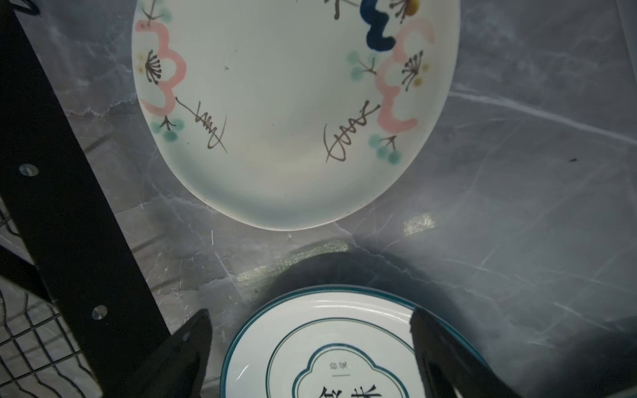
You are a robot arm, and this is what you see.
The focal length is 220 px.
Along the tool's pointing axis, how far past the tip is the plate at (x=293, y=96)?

Approximately 0.097 m.

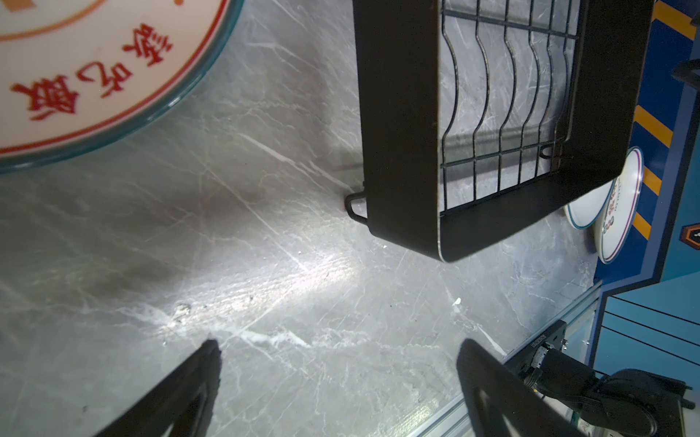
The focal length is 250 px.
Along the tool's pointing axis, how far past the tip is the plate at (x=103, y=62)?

Approximately 0.044 m.

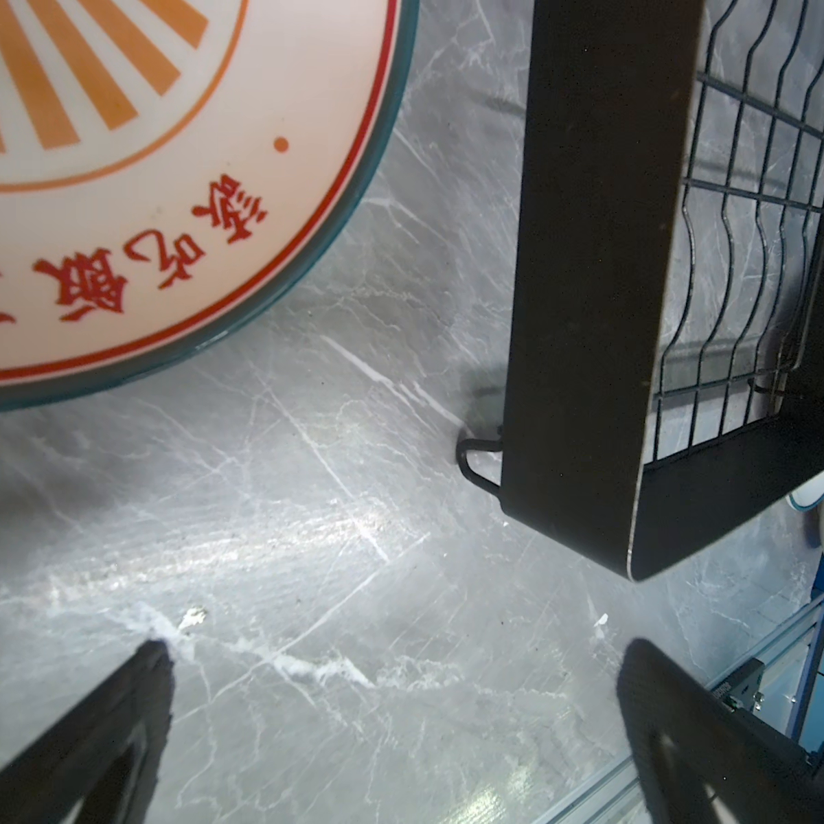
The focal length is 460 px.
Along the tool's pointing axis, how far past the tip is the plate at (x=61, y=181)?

Approximately 0.051 m.

